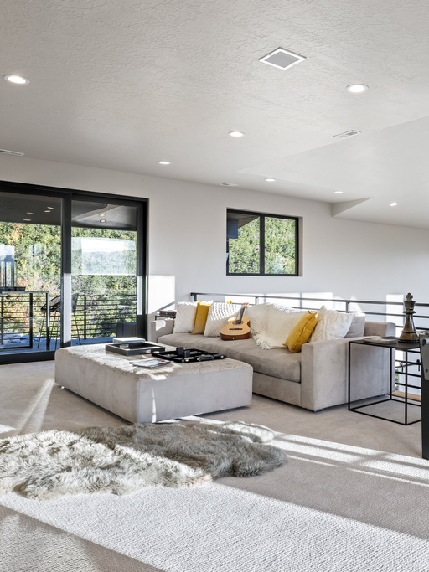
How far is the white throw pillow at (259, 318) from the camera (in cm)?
516.4
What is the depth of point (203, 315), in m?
5.801
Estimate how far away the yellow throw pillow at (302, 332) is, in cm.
434.4
